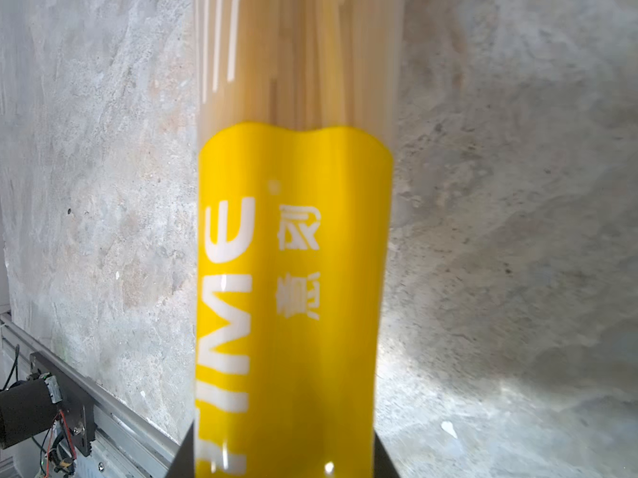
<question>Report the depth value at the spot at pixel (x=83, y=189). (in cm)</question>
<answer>34.2 cm from the camera.</answer>
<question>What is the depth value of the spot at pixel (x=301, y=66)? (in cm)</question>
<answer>6.7 cm from the camera.</answer>
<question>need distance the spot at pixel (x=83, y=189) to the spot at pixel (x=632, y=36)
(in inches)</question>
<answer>~17.1 in</answer>
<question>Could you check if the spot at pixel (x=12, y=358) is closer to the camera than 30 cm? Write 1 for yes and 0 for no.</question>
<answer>0</answer>
